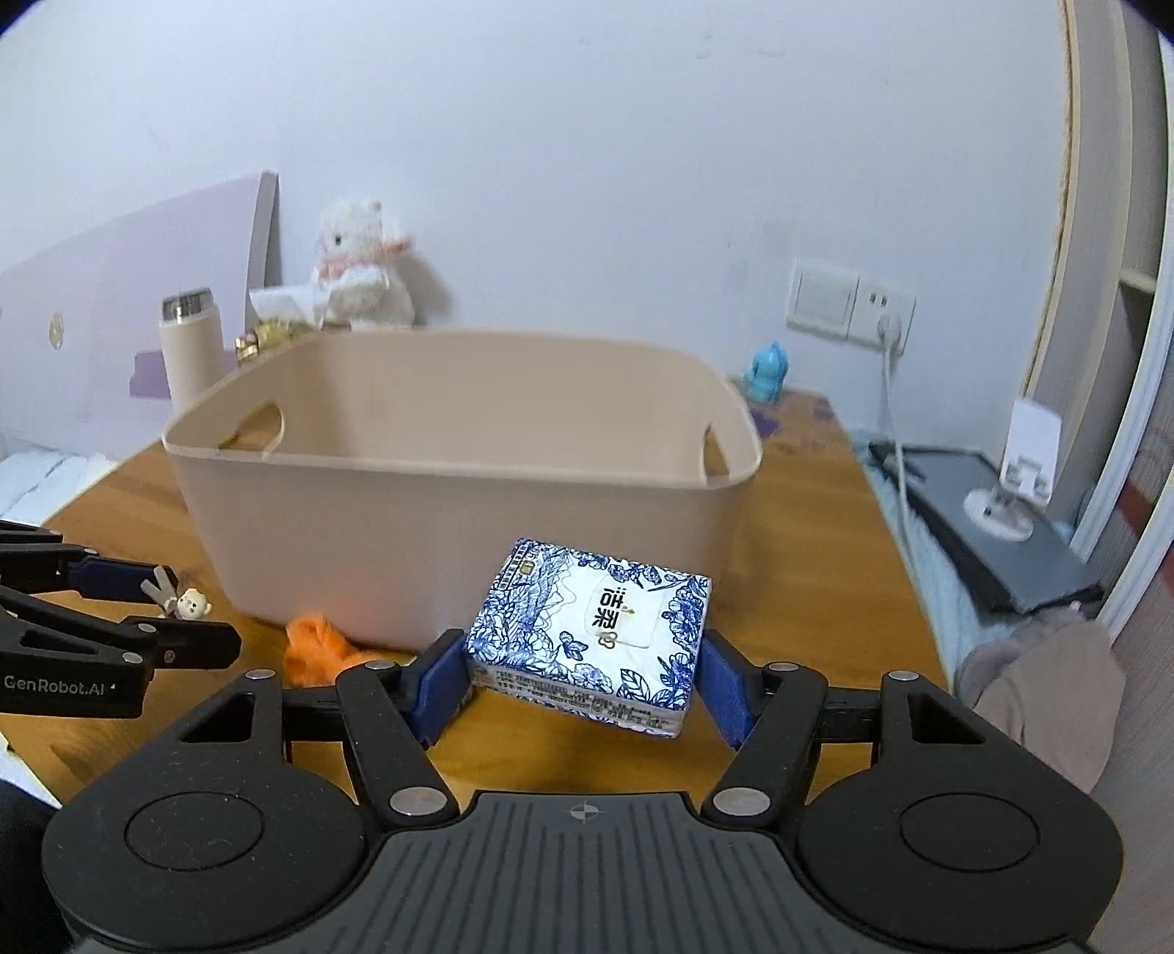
Prompt: How far should the jaws open to grab the blue tissue pack near (596, 637)? Roughly is fine. Answer in a sentence.
Response: It's about 6 cm across.

Prompt: When you look at this picture and think about how far things are from the camera, which would you say is nearer, the beige plastic bin near (417, 425) or the blue tissue pack near (596, 637)? Answer in a sentence.
Response: The blue tissue pack is nearer.

